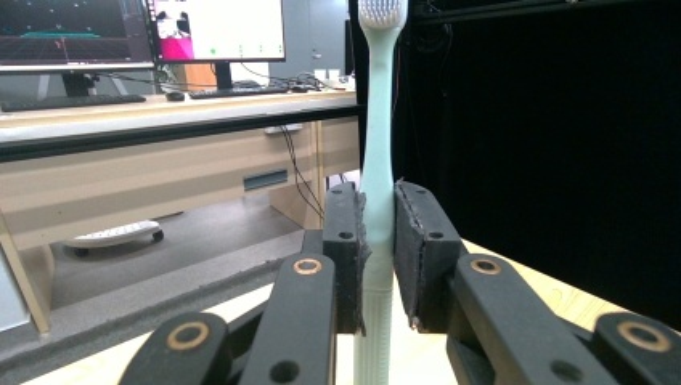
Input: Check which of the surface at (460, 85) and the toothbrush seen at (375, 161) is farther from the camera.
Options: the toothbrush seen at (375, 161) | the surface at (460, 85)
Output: the surface at (460, 85)
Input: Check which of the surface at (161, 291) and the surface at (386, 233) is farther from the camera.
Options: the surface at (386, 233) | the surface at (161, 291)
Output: the surface at (161, 291)
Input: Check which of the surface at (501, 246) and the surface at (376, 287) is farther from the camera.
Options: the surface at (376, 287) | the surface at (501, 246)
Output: the surface at (501, 246)
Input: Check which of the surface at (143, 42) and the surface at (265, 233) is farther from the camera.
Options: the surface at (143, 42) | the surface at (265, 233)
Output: the surface at (265, 233)
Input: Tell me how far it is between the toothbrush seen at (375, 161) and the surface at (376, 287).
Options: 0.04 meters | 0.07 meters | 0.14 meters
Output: 0.04 meters
